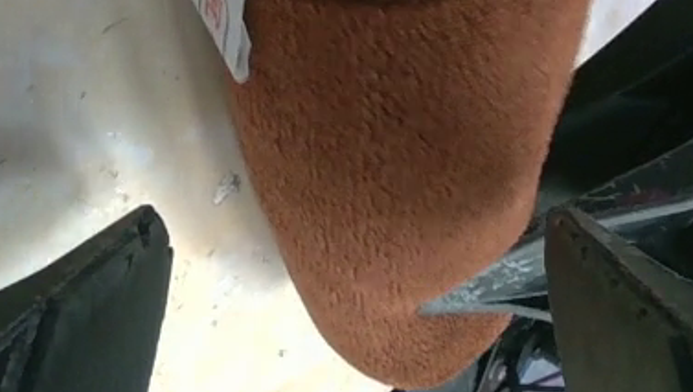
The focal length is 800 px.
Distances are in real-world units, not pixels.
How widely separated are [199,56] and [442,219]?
0.059m

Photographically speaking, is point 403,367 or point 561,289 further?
point 403,367

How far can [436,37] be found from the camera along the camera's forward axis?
0.374 feet

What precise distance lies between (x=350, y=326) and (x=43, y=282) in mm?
92

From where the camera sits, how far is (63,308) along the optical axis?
0.098 meters

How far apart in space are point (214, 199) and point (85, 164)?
0.144ft

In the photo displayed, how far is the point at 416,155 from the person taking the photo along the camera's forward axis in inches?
5.30

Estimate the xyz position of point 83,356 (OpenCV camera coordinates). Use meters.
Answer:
(-0.034, 0.020, 0.105)

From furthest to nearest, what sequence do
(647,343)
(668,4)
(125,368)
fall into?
1. (668,4)
2. (125,368)
3. (647,343)

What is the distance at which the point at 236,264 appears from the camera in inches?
8.38

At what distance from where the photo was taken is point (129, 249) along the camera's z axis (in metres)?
0.123

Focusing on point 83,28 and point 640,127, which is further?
point 640,127

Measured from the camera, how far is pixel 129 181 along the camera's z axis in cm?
16.3

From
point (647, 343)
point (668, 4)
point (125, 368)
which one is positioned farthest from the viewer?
point (668, 4)

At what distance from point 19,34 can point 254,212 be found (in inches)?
3.62

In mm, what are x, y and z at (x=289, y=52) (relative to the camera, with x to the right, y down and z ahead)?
(-9, -22, 122)

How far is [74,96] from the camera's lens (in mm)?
140

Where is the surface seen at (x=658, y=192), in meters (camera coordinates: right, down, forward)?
(0.072, -0.001, 0.184)

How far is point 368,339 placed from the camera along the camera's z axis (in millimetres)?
190

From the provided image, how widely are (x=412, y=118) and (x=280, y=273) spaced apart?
117 mm

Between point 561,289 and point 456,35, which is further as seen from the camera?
point 561,289

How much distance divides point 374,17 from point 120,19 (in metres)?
0.053

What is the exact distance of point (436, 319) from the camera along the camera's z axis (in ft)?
0.630
